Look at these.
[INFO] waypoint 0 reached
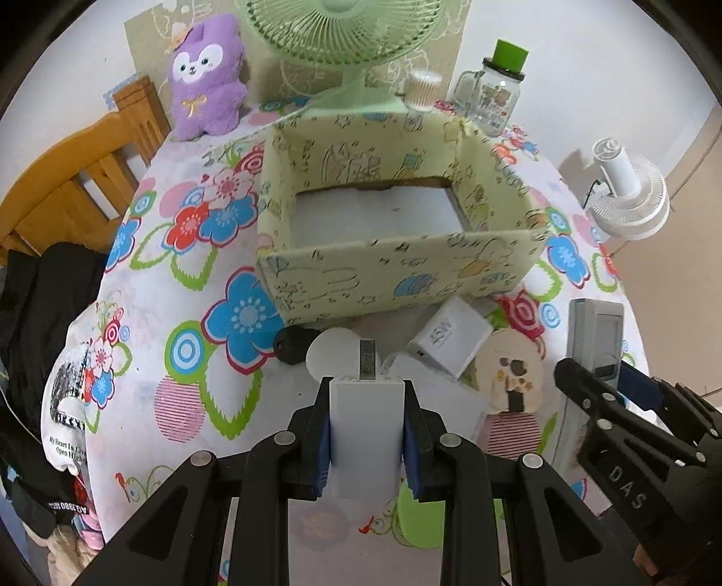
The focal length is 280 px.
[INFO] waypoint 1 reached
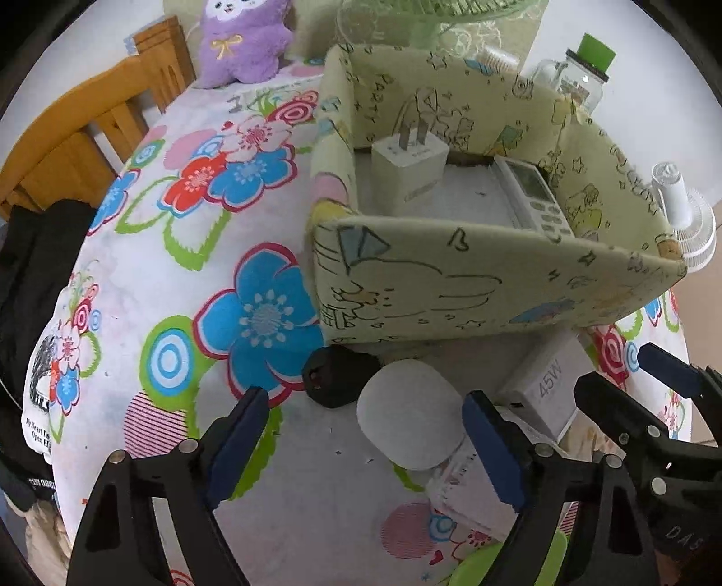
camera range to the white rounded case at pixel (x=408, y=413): 12.0 cm
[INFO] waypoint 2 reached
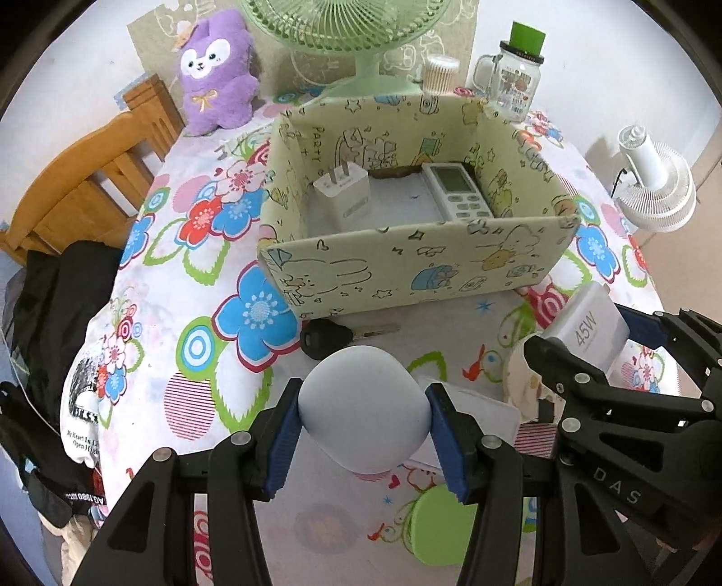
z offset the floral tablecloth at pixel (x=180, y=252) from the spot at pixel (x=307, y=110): 6.7 cm
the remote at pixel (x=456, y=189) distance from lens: 22.4 cm
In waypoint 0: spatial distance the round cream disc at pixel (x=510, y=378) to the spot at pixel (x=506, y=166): 17.9 cm
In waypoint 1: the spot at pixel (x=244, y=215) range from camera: 16.8 cm
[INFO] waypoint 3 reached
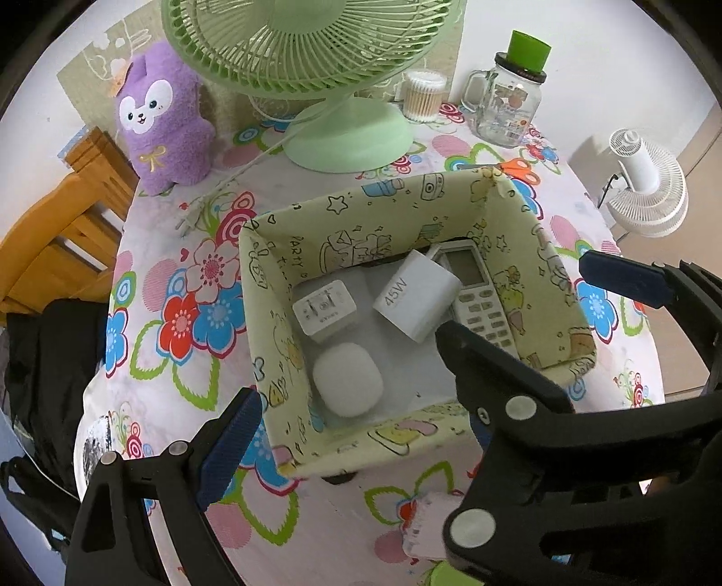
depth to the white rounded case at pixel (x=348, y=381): 19.4 cm
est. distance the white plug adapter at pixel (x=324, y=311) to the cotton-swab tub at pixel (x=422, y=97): 33.3 cm
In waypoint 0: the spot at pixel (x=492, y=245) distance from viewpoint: 15.3 cm
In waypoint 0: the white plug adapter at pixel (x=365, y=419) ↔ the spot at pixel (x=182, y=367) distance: 19.3 cm
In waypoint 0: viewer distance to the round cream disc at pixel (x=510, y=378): 20.7 cm
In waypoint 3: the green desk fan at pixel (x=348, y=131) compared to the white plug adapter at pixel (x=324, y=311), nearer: The white plug adapter
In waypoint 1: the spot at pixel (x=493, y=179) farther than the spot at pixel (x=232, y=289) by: 3.6 cm
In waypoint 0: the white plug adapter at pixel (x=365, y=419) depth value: 8.8 cm
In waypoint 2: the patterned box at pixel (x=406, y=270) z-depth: 15.2 cm
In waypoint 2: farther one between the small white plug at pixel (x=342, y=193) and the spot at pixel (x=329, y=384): The small white plug at pixel (x=342, y=193)
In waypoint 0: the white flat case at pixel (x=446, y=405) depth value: 17.5 cm
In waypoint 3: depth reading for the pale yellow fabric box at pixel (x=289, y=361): 16.0 cm
